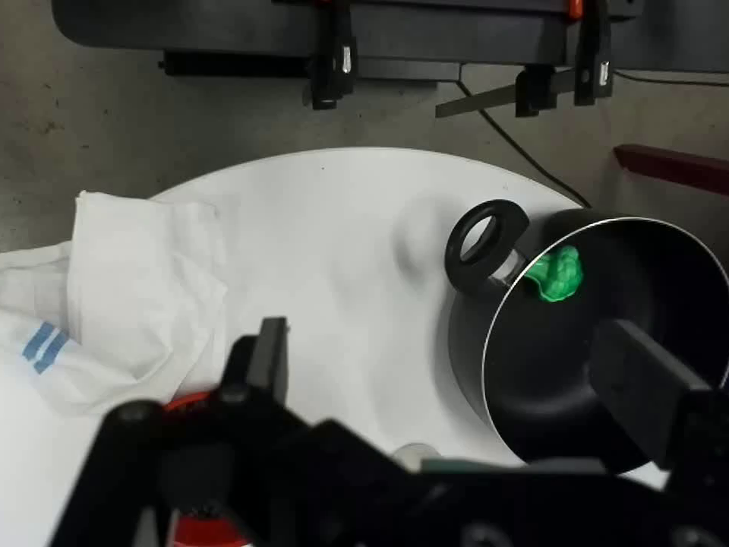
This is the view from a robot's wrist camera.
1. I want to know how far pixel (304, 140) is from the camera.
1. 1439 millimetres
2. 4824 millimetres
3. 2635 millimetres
1
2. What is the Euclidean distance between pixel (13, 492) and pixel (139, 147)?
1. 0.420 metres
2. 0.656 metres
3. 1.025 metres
3
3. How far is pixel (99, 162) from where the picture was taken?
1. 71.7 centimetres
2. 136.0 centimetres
2
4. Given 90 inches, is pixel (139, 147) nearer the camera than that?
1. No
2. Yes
2
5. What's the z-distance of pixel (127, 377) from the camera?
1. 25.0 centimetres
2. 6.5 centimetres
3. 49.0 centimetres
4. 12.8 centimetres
3
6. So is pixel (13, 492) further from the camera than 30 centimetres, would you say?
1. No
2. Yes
2
